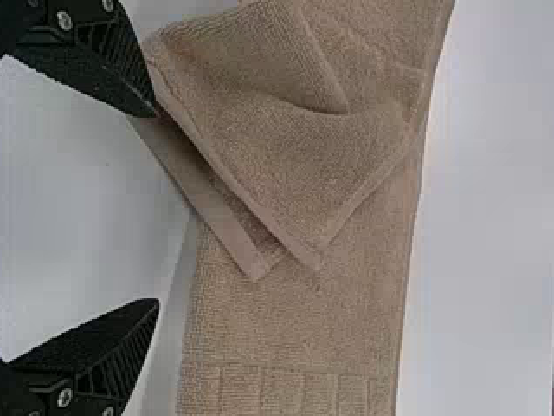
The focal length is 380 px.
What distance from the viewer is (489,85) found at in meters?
0.371

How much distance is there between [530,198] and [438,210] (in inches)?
5.60

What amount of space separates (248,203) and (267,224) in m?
0.018

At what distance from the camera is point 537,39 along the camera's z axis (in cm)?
41.5

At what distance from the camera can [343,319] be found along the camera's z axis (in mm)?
273

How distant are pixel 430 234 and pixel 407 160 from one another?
0.075 meters

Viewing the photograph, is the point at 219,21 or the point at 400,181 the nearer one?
the point at 219,21

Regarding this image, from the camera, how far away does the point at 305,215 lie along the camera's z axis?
258 millimetres

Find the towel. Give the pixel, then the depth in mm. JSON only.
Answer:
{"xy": [305, 319], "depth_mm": 261}

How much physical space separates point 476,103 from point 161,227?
1.054ft

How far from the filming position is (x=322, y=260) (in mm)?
260

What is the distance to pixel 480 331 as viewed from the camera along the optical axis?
340 millimetres

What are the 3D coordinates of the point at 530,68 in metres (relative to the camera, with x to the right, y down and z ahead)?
(0.290, -0.160, 0.405)

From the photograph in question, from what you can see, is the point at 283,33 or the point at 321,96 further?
the point at 321,96

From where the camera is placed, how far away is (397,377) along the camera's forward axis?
0.292m

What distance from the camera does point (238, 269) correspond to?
0.244 metres

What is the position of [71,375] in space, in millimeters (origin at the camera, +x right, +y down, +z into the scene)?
(-62, 51, 119)
